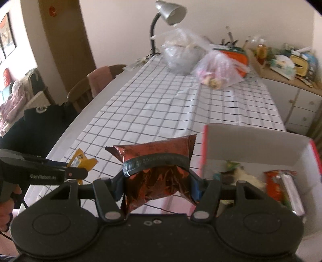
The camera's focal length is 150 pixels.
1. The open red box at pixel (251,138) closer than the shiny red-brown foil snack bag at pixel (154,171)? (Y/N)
N
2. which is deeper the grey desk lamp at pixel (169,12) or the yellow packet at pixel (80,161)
the grey desk lamp
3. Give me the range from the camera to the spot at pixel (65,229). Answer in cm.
approx. 4.1 cm
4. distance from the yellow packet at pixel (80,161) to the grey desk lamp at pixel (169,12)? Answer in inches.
approx. 29.3 in
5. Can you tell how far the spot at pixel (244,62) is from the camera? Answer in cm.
approx. 51.6 cm
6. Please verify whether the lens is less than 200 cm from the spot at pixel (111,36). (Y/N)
Y
